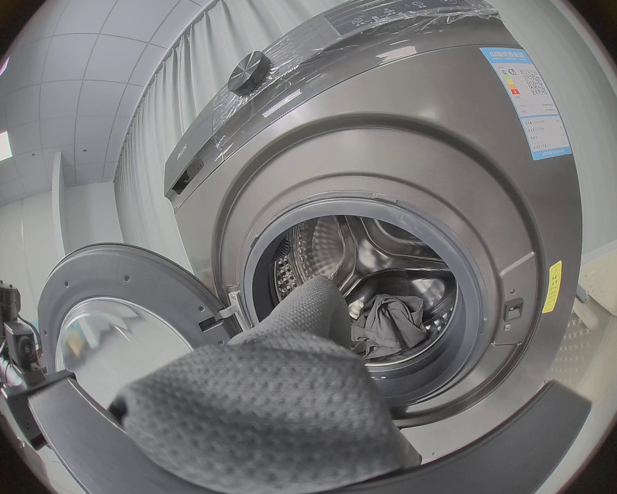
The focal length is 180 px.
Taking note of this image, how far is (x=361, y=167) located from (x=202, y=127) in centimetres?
24.7

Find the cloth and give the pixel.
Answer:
(267,404)

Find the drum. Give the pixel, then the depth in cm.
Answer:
[373, 254], 45.0 cm

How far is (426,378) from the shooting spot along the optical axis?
0.607 ft

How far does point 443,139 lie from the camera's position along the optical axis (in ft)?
0.358

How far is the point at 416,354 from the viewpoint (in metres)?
0.251

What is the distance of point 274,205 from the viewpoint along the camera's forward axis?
0.684 feet

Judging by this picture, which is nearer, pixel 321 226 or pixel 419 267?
pixel 419 267

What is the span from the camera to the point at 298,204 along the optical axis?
0.186 m

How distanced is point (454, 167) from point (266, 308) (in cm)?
32.2

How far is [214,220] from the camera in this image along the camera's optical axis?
256 millimetres

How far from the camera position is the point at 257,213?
224mm

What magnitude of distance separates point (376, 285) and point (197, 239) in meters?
0.452

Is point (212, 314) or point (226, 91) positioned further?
point (212, 314)

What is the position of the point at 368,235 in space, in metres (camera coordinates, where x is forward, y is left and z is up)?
(0.443, -0.157, 0.031)

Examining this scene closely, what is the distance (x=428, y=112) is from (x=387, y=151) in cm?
5.0

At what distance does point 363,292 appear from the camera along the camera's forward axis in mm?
493

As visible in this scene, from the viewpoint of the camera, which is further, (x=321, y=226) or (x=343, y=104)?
(x=321, y=226)

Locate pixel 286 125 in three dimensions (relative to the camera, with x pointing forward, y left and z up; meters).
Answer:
(0.160, 0.023, 0.127)
